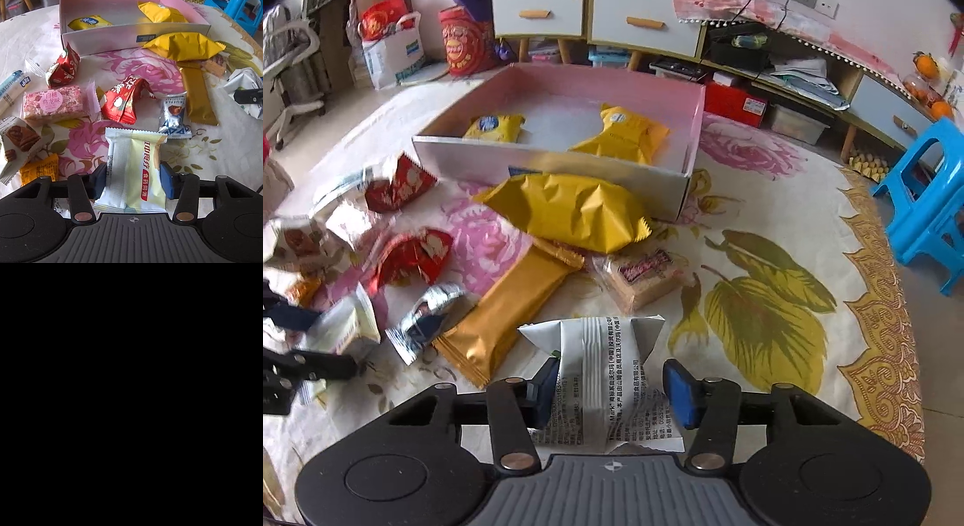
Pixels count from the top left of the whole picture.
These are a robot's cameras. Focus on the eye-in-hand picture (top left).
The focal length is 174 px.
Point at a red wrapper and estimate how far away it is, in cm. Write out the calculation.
Location: (125, 100)
Opposite edges: (113, 120), (137, 76)
Size in the image = sqrt((137 - 113)^2 + (120 - 76)^2) = 50 px
Real size ≈ 5.5 cm
Distance from the camera = focal length * real size / size in the image = 174 * 5.5 / 50 = 19.1 cm
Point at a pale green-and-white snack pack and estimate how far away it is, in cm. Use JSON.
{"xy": [135, 167], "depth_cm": 14.7}
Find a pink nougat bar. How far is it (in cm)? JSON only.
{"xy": [55, 105], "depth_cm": 17.0}
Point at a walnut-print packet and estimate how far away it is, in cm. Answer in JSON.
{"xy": [9, 146], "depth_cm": 11.6}
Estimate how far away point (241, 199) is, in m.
0.064
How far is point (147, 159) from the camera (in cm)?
15.0
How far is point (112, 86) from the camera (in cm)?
22.1
